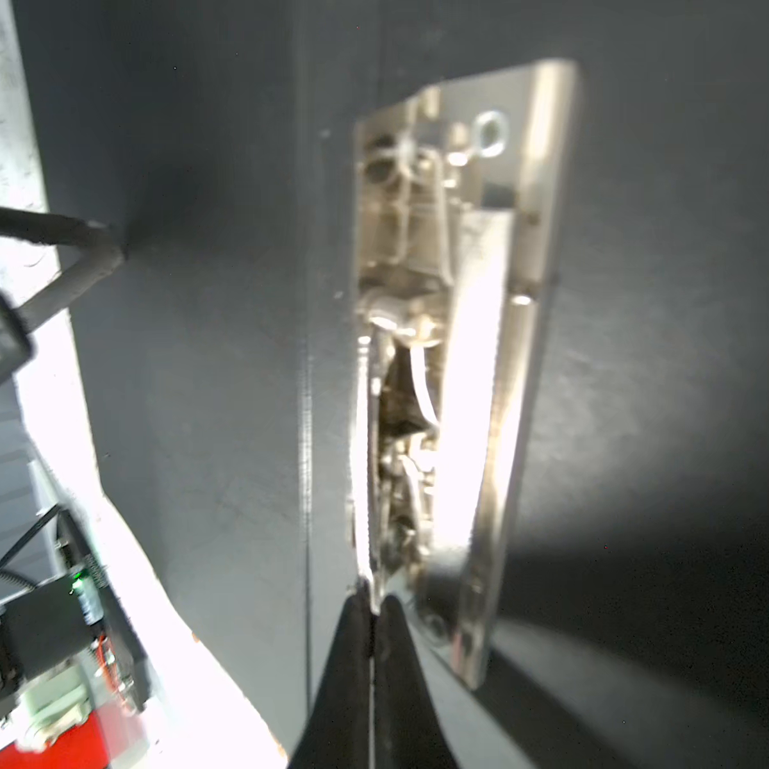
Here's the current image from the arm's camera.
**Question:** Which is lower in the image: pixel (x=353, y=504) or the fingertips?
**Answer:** the fingertips

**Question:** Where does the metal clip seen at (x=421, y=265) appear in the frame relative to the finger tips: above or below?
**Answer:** above

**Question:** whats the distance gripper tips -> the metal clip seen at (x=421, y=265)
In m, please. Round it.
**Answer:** 0.07 m

